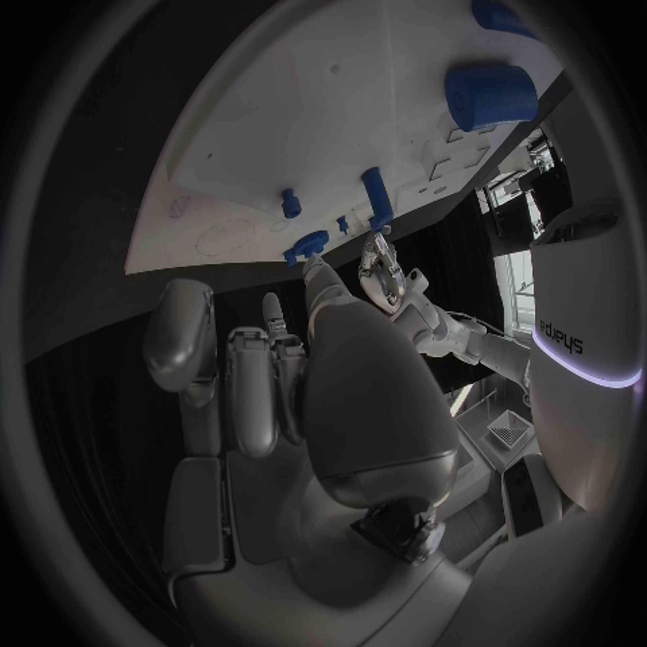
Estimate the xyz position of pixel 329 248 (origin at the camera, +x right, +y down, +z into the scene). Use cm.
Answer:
(2.8, -13.7, 40.9)

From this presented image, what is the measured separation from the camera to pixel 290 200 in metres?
0.113

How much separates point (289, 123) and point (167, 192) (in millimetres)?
76

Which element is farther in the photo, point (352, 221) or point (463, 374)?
point (463, 374)

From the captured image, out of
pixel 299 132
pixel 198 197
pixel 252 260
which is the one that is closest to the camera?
pixel 299 132

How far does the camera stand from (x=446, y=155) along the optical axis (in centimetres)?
11.5

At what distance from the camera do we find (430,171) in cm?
13.9

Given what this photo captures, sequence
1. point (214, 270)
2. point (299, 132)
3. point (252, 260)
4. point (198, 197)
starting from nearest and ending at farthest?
point (299, 132)
point (198, 197)
point (214, 270)
point (252, 260)

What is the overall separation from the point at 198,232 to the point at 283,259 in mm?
206

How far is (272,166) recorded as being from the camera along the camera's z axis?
0.085 meters

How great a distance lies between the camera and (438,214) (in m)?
0.484

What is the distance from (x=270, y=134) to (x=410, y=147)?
0.137m

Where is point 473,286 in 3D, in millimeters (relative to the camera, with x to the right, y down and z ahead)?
(1240, -230, 1123)

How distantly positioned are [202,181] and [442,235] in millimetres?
1562

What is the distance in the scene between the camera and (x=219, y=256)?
19.2 cm

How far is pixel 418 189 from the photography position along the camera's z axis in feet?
0.683

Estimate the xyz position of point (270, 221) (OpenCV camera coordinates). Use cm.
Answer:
(-5.0, -8.5, 17.6)

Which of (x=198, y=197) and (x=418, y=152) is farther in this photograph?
(x=418, y=152)

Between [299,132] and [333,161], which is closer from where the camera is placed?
[299,132]

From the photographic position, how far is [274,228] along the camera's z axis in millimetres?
194

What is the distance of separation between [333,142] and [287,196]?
0.043m

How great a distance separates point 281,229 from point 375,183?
0.120m

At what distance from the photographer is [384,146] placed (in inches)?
3.87
